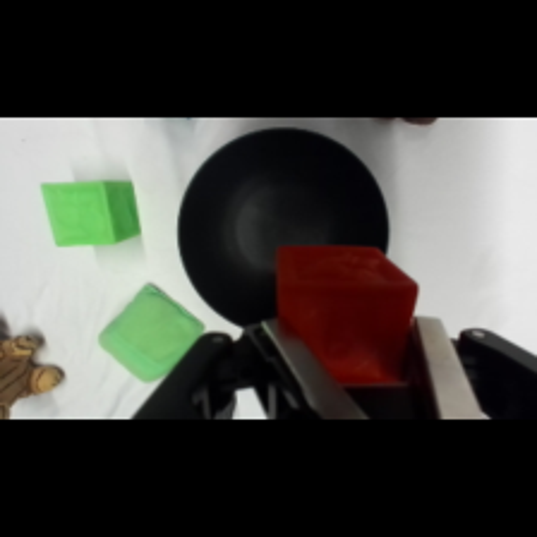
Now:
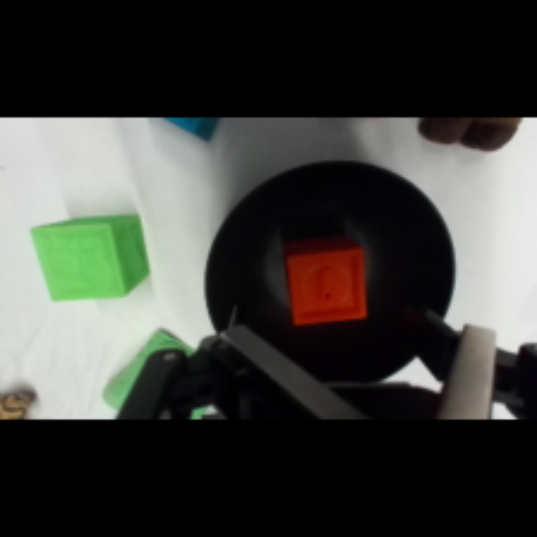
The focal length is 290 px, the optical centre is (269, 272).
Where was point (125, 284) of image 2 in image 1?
[116, 233]
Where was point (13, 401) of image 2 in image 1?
[24, 340]
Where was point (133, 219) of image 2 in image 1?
[126, 184]
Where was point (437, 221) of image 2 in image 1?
[373, 180]
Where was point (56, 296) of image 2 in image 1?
[59, 242]
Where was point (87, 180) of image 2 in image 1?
[90, 151]
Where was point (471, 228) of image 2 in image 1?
[420, 196]
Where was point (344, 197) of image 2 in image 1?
[303, 165]
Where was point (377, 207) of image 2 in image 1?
[330, 173]
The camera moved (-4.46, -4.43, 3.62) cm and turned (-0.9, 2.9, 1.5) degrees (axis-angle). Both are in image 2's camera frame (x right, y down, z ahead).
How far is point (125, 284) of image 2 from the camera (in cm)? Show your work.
Same point in image 1: (116, 233)
Lens distortion: small
Without the rotation = (116, 233) rotated by (0.9, -2.9, -1.5) degrees = (95, 231)
Disparity in y = 231 - 284 = -53 px
Pixels from centre = 231 - 272 = -41 px
Depth = (focal length * move down - pixels from centre * move ahead) / disparity = (290 * (-4.43) - (-41) * 3.62) / (-53) = (-1284.7 - (-148.42)) / (-53) = -1136.28 / (-53) = 21.4 cm
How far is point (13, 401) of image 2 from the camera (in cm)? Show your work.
Same point in image 1: (24, 340)
Lens distortion: small
Without the rotation = (24, 340) rotated by (0.9, -2.9, -1.5) degrees = (1, 345)
Disparity in y = 345 - 401 = -56 px
Pixels from centre = 345 - 272 = 73 px
Depth = (focal length * move down - pixels from centre * move ahead) / disparity = (290 * (-4.43) - 73 * 3.62) / (-56) = (-1284.7 - 264.26) / (-56) = -1548.96 / (-56) = 27.7 cm
